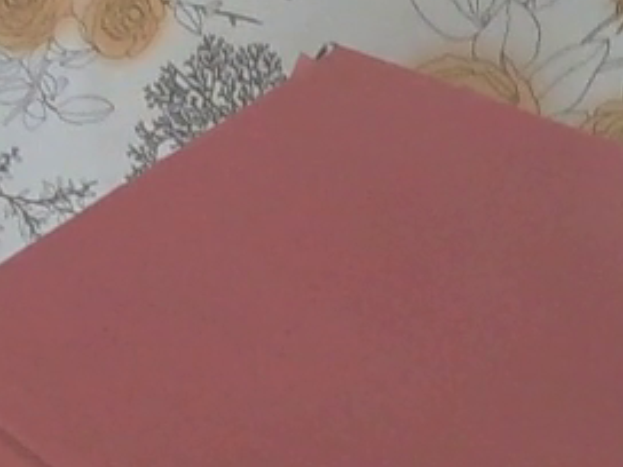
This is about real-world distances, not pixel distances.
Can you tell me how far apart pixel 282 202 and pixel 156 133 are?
0.105 meters

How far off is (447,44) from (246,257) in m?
0.105

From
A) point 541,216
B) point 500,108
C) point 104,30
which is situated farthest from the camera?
point 104,30

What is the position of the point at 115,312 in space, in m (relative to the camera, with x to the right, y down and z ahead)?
(-0.031, 0.012, 0.138)

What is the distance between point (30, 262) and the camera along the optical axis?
145 mm

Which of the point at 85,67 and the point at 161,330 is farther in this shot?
the point at 85,67

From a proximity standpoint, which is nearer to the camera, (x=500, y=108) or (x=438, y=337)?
(x=438, y=337)

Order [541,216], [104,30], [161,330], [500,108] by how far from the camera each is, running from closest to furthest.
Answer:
1. [161,330]
2. [541,216]
3. [500,108]
4. [104,30]

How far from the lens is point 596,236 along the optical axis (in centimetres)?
16.9

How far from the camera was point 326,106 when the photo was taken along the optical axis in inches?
7.70

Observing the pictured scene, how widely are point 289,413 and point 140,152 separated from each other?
151 mm

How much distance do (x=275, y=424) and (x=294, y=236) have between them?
4.3 centimetres

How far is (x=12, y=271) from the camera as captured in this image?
0.466ft

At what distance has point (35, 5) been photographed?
282 mm

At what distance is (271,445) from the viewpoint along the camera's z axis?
4.76 inches

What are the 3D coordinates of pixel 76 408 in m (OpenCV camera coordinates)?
(-0.033, 0.025, 0.121)

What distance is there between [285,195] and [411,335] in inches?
1.58

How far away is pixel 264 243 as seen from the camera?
0.511ft

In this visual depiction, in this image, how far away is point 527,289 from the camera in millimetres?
154

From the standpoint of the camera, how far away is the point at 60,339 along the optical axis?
0.131 meters

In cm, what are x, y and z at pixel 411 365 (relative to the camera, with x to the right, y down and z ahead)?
(1.5, 2.0, 13.6)

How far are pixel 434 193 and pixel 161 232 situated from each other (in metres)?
0.053
